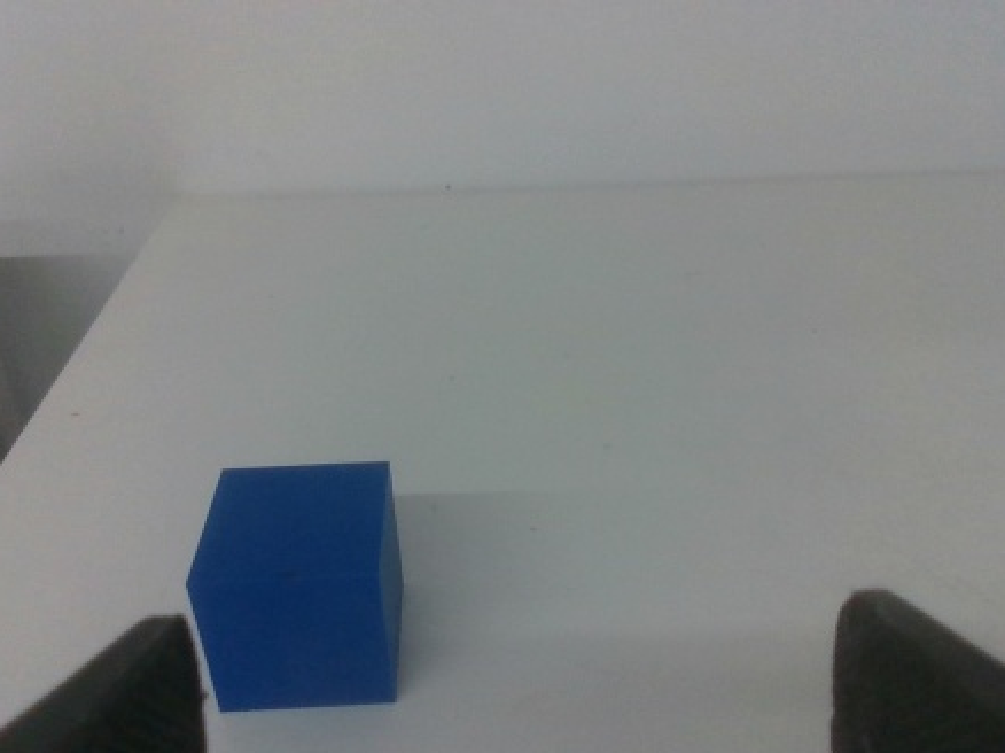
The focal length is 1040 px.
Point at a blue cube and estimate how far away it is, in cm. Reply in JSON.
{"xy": [294, 584], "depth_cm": 26.8}
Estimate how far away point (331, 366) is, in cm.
45.6
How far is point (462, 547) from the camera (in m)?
0.35
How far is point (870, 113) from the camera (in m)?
0.59
